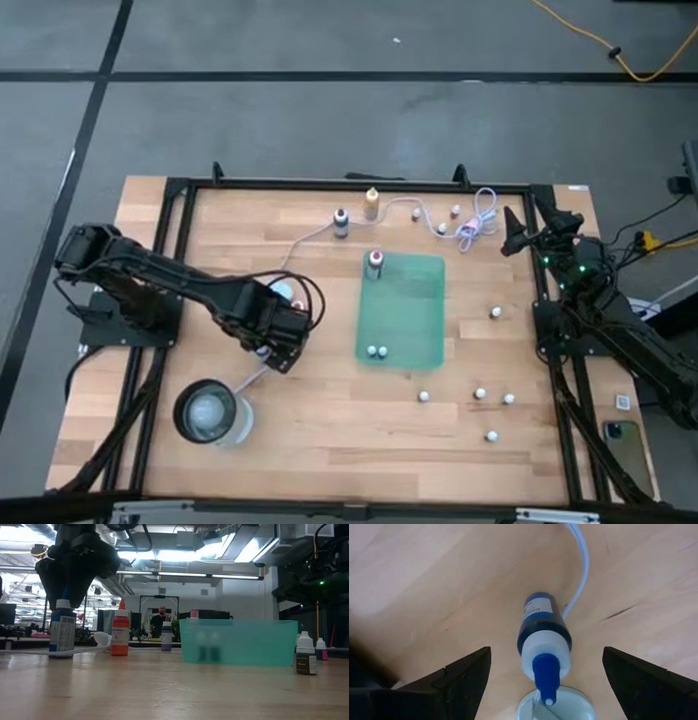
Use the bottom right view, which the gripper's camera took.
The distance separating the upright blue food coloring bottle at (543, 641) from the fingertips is 2 cm.
